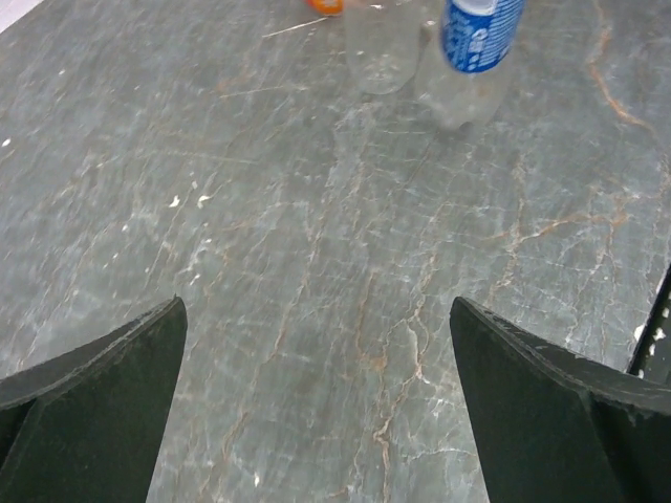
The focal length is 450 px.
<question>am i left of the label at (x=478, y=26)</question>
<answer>Yes.</answer>
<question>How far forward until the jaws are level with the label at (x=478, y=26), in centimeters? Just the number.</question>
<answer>18.2</answer>
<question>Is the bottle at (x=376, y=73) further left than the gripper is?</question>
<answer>No.</answer>
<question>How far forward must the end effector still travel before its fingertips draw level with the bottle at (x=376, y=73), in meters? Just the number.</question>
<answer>0.300</answer>
